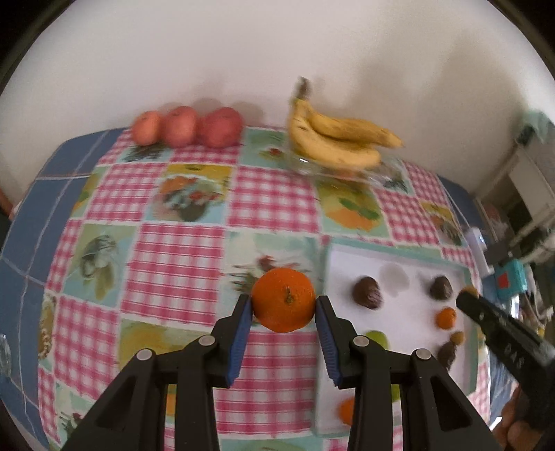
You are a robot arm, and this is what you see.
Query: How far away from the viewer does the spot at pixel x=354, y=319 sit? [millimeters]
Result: approximately 233 millimeters
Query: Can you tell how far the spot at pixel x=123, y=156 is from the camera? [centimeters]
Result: approximately 29.6 centimeters
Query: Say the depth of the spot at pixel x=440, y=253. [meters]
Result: approximately 0.304 meters
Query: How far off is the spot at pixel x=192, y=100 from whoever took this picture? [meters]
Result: approximately 0.331 meters
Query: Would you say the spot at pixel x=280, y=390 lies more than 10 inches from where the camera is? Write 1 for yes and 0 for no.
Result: 0
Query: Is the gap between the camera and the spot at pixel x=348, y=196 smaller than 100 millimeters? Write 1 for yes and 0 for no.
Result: 0
